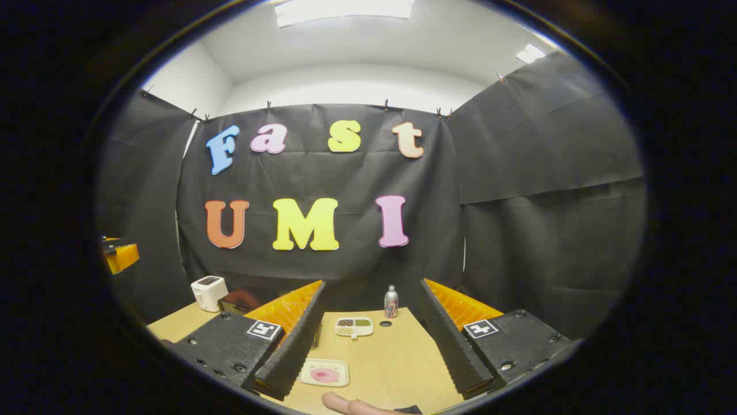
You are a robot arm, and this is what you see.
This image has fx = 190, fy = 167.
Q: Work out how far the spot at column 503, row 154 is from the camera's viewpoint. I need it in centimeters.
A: Around 71.6 cm
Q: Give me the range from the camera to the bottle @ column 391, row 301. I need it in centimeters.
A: Around 78.0 cm
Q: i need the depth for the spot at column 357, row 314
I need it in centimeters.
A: Around 82.8 cm
